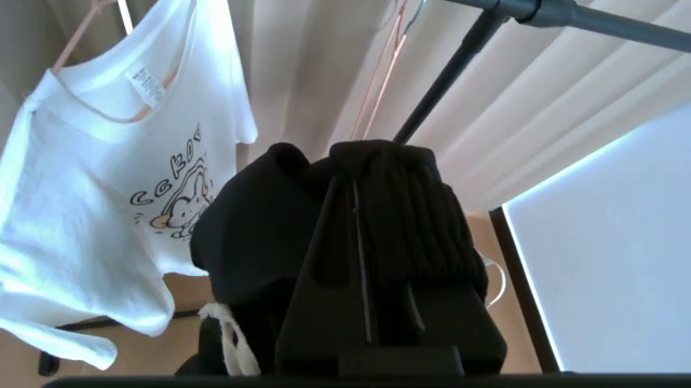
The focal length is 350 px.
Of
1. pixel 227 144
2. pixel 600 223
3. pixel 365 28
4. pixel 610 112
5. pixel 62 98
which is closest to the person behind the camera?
pixel 62 98

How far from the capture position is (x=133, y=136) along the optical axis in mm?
409

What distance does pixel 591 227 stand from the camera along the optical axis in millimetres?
1302

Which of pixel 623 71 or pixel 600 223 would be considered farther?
pixel 600 223

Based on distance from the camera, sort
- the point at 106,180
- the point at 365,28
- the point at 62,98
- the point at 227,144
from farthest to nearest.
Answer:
the point at 227,144 → the point at 365,28 → the point at 106,180 → the point at 62,98

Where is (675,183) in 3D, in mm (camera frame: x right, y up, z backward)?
(1012, 28, -1055)

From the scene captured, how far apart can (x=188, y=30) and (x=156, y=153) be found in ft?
0.553

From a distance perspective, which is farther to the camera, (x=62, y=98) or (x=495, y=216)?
(x=495, y=216)

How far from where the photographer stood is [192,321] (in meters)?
1.209

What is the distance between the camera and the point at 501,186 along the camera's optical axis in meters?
1.481

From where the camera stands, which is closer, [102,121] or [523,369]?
[102,121]

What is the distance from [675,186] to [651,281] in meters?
0.311

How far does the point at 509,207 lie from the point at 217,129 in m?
1.441

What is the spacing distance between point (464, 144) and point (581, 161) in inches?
22.95

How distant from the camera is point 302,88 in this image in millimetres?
805

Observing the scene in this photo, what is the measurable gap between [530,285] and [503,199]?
1.301 feet

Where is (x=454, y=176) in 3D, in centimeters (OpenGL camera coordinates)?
(42.0, 6.3, -130.9)

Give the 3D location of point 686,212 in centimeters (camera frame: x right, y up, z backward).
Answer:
(102.4, -5.9, -103.5)

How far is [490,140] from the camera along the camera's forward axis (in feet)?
3.610

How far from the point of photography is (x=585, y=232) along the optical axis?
52.17 inches

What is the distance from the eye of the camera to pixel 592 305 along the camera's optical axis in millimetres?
1303

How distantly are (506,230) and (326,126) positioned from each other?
1.213 m

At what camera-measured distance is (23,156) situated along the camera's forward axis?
0.266 metres
